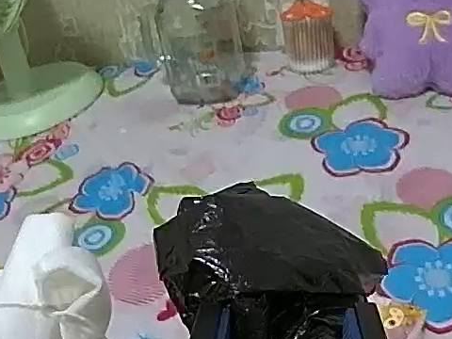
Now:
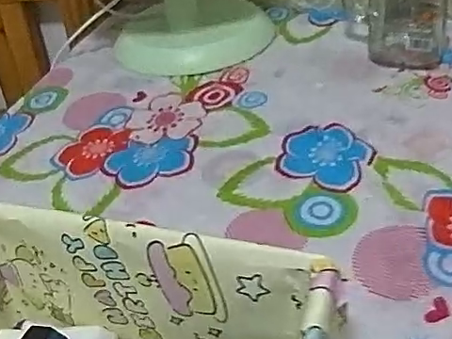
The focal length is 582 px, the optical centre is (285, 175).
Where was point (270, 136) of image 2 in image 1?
[72, 180]
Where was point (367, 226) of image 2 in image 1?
[128, 246]
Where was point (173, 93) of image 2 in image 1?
[7, 154]
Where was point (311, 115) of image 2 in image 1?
[108, 158]
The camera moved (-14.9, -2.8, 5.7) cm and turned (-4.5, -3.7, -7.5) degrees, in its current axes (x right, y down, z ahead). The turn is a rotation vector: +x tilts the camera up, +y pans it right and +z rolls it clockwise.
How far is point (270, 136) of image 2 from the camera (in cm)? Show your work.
Same point in image 1: (72, 180)
Lens distortion: too large to triangulate
Estimated depth ≈ 46.8 cm
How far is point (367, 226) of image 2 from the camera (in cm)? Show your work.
Same point in image 1: (128, 246)
Lens distortion: too large to triangulate
Estimated depth ≈ 37.9 cm
